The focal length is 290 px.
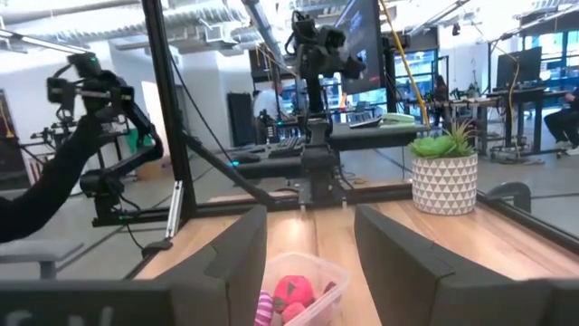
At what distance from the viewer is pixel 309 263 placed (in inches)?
16.40

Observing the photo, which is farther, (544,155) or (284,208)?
(544,155)

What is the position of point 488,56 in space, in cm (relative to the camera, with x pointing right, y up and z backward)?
(300.4, 160.7, -431.7)

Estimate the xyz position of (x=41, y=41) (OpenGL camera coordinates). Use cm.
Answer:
(-328.1, 164.7, -387.5)

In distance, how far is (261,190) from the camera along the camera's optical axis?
31.21 inches

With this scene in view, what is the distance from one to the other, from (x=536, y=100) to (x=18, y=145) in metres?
6.520

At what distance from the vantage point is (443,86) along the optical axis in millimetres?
4375

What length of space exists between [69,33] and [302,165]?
4782 millimetres

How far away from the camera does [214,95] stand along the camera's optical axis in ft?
15.692

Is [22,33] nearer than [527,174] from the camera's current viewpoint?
No

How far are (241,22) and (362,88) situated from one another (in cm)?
402.5

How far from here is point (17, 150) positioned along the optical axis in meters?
3.651

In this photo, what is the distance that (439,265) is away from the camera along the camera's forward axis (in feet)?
0.207

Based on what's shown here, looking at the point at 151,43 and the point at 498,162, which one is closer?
the point at 151,43

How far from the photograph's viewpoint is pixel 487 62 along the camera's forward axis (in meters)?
4.333

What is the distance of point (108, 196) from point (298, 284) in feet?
2.123

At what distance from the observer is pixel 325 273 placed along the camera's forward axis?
0.395m

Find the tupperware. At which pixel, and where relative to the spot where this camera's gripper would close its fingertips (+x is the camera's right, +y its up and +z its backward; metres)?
(299, 294), offset (0.006, -0.140, -0.247)
